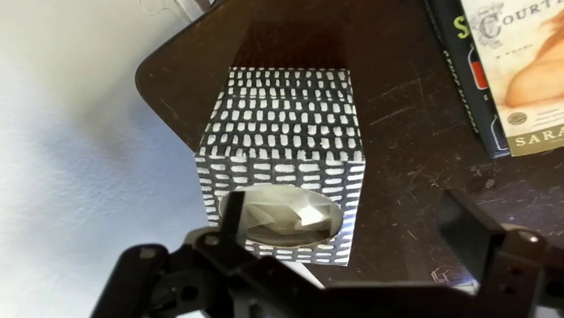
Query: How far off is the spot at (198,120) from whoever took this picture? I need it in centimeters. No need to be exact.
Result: ~37 cm
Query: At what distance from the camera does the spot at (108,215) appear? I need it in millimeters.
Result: ~558 mm
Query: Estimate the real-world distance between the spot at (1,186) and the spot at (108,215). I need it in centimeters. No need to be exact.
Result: ~15 cm
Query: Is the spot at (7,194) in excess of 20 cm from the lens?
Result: yes
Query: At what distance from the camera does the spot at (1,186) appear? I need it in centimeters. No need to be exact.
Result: ~44 cm
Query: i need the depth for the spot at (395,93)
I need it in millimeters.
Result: ~337 mm
